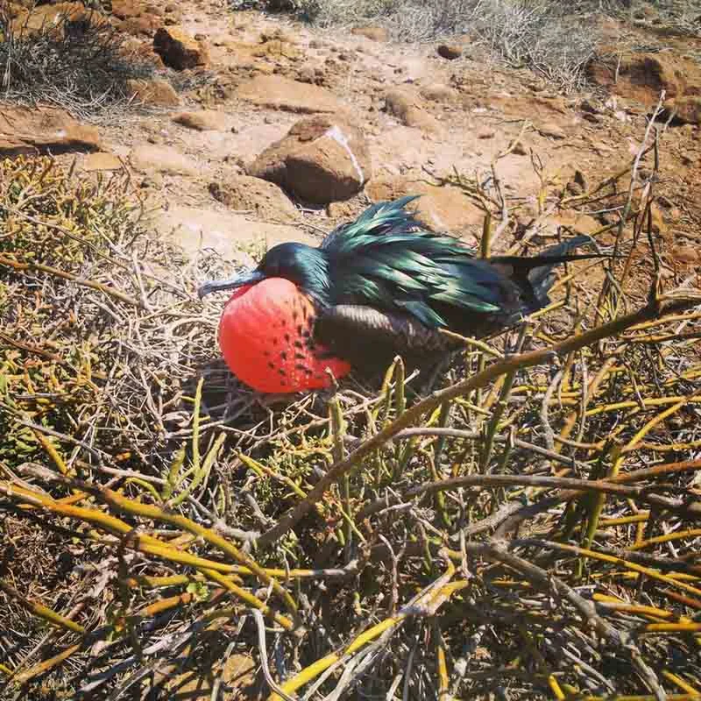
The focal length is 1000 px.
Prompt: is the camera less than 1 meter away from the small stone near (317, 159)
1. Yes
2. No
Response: 2

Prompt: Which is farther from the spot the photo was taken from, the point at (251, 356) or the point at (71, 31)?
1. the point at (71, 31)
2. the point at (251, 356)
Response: 1

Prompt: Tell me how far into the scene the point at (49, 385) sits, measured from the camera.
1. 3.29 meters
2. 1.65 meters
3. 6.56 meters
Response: 2

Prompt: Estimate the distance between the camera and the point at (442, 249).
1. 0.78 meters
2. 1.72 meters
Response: 2

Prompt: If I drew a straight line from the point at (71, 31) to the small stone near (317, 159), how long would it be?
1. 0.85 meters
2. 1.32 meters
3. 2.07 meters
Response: 2

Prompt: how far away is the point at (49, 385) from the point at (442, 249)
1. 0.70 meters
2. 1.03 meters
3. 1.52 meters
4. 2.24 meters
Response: 1

